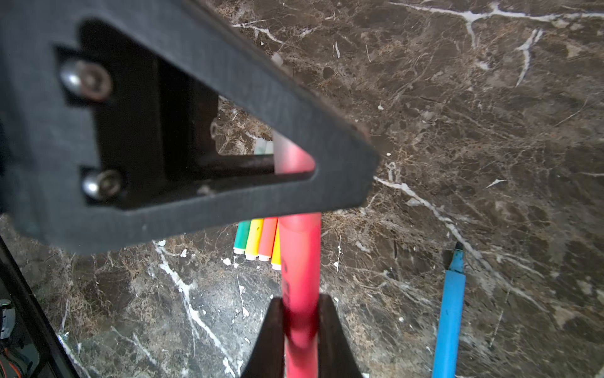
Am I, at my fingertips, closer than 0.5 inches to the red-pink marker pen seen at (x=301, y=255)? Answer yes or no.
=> no
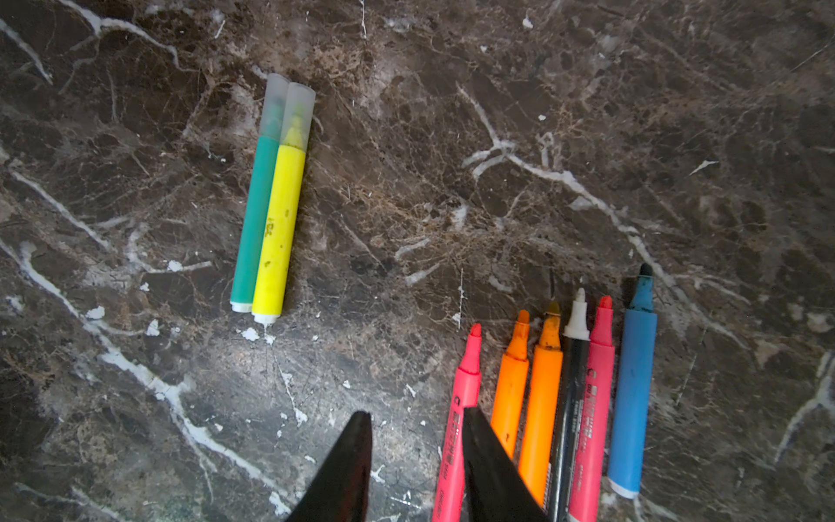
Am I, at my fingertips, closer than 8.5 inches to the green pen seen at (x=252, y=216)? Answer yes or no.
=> yes
